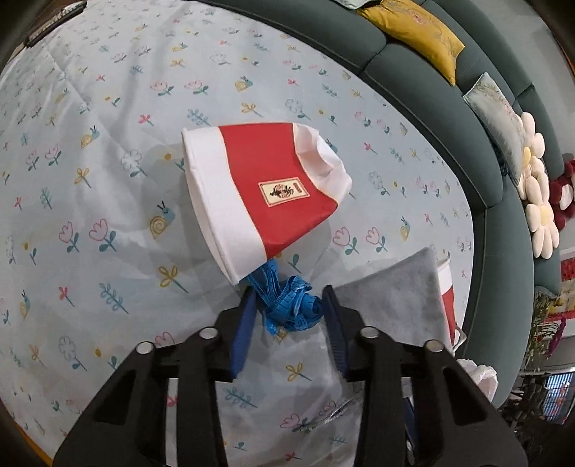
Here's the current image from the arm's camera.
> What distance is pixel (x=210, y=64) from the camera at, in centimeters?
15.3
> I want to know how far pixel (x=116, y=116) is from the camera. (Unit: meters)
0.114
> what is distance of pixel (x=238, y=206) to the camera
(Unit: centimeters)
9.7
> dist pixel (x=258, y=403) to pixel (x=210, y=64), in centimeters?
27.5
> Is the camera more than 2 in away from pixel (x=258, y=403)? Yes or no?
Yes
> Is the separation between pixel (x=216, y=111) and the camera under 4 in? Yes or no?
No
